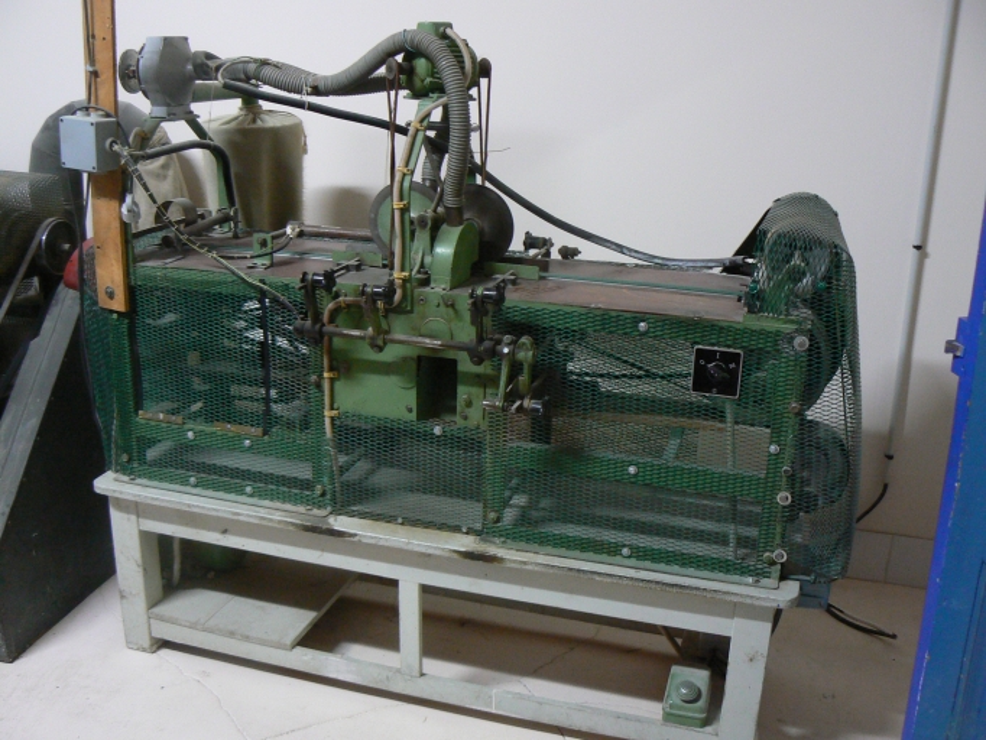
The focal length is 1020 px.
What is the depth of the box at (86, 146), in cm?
242.5
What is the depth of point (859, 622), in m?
3.050
